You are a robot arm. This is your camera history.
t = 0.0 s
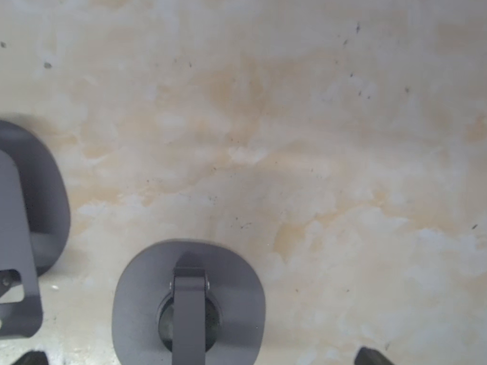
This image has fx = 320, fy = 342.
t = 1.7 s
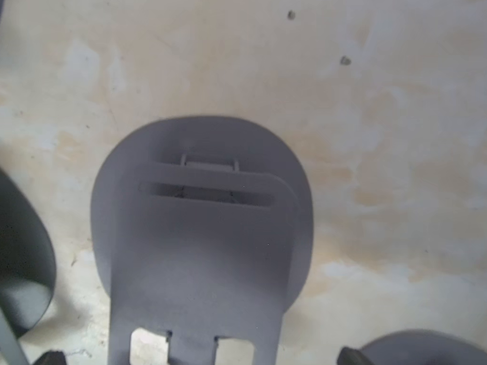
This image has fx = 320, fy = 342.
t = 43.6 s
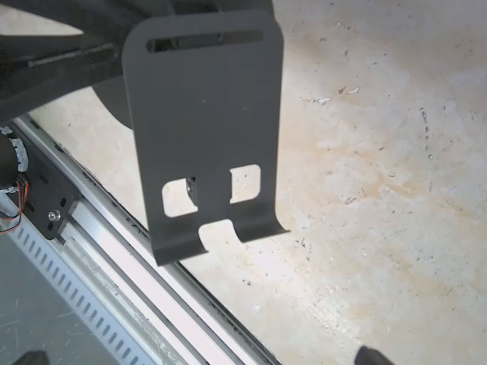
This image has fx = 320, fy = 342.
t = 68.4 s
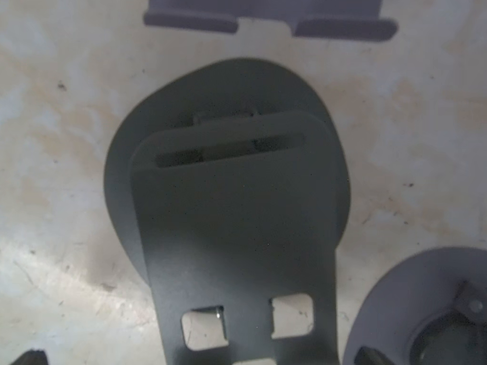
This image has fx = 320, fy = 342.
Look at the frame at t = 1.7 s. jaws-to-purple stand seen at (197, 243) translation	left by 0 centimeters / up by 2 centimeters / forward by 2 centimeters
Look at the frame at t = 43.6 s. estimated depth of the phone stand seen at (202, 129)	11 centimeters
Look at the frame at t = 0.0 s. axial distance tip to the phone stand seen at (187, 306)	5 centimeters
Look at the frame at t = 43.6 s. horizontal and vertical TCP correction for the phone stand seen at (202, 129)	left by 0 centimeters / up by 5 centimeters
